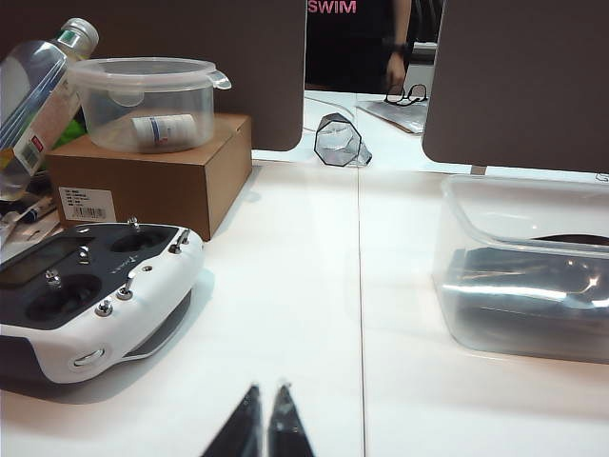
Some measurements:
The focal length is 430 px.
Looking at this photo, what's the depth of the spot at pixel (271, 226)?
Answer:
Estimated at 52.0 cm.
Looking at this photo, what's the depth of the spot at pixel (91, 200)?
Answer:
Estimated at 46.2 cm.
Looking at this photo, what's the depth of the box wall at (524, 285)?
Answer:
Estimated at 31.2 cm.
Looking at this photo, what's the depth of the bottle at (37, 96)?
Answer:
Estimated at 44.5 cm.
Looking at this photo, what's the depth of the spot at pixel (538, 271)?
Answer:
Estimated at 30.6 cm.
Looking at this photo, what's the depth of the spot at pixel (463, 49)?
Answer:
Estimated at 62.0 cm.
